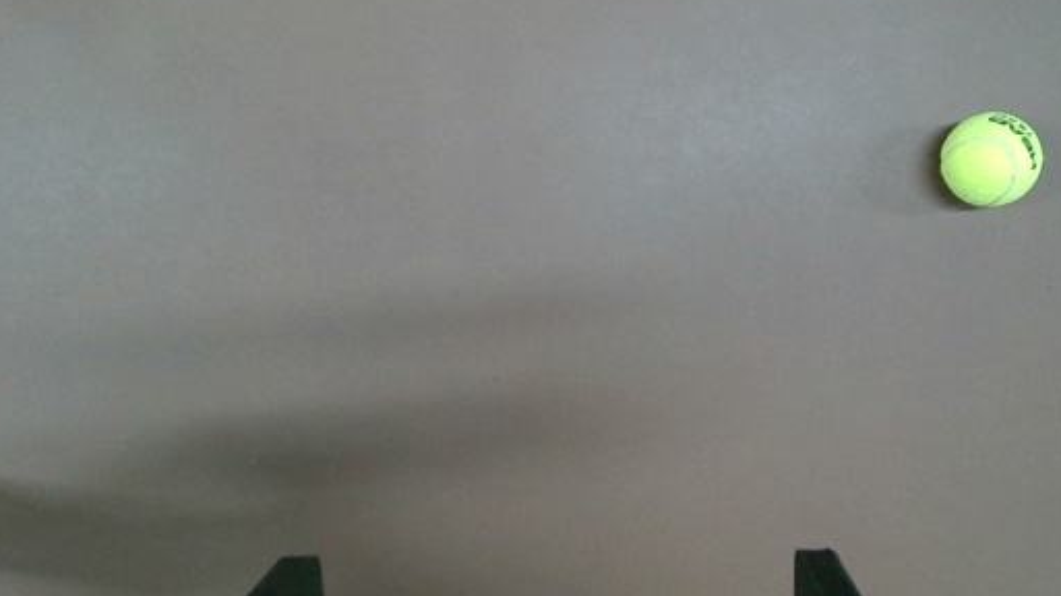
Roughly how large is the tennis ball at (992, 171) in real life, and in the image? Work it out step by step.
True size: about 6.5 cm
Endpoints: (992, 112), (992, 205)
Apparent size = 205 - 112 = 93 px
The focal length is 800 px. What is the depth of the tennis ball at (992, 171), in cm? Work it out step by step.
Distance from the camera = focal length * true size / apparent size = 800 * 6.5 / 93 = 55.9 cm
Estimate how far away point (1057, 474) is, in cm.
63.1
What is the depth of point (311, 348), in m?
0.62
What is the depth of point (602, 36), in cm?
59.4
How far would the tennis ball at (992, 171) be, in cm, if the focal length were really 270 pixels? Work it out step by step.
Distance from the camera = focal length * true size / apparent size = 270 * 6.5 / 93 = 18.9 cm
